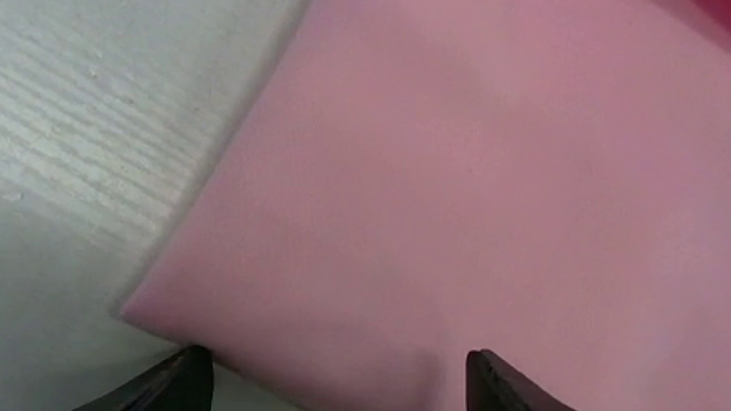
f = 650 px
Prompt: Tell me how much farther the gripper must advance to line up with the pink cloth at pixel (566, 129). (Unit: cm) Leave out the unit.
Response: 7.9

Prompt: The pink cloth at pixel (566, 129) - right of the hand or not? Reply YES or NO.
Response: YES

